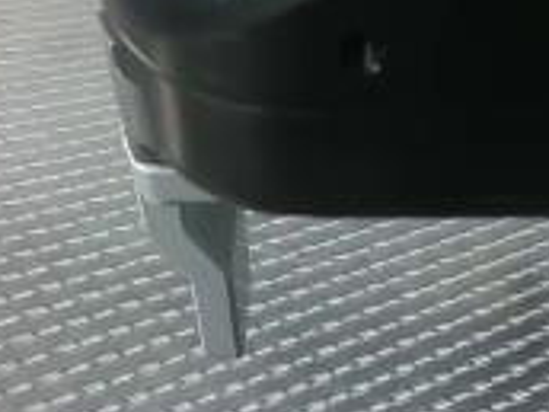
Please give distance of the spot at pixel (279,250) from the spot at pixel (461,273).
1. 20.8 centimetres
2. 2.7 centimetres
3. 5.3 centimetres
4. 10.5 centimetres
4.

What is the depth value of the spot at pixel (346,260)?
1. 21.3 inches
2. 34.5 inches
1.

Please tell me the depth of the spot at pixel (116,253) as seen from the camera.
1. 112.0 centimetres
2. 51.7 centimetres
2.

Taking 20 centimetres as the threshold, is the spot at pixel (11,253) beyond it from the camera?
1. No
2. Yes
2.

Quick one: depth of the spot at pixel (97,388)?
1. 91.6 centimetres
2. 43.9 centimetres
2.

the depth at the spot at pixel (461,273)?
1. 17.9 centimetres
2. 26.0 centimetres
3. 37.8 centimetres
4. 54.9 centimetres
4.

